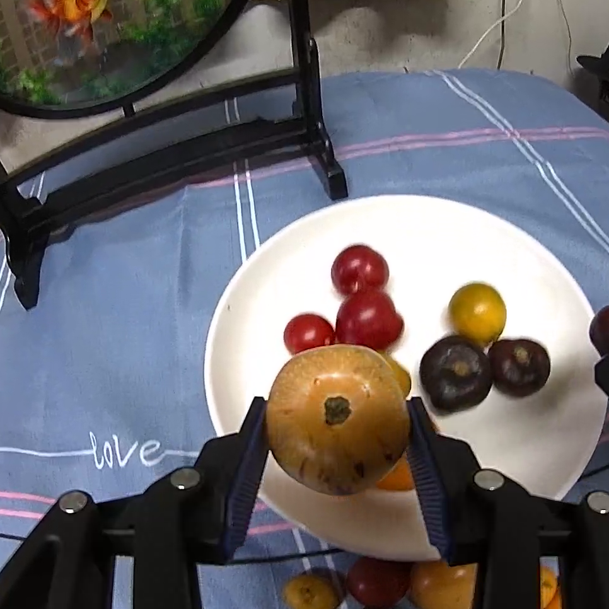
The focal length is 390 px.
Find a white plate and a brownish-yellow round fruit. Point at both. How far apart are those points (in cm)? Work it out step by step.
White plate: at (461, 222), depth ≈ 29.0 cm
Brownish-yellow round fruit: at (338, 427), depth ≈ 10.1 cm
Offset in the image plane ≈ 14.0 cm
Depth offset = 29.0 − 10.1 = 18.9 cm
Straight-line distance = √(offset in the image plane² + depth offset²) = √(14.0² + 18.9²) = 23.5 cm
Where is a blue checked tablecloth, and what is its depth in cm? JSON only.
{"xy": [96, 310], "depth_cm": 29.1}
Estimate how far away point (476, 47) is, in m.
0.800
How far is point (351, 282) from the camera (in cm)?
25.4
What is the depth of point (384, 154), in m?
0.383
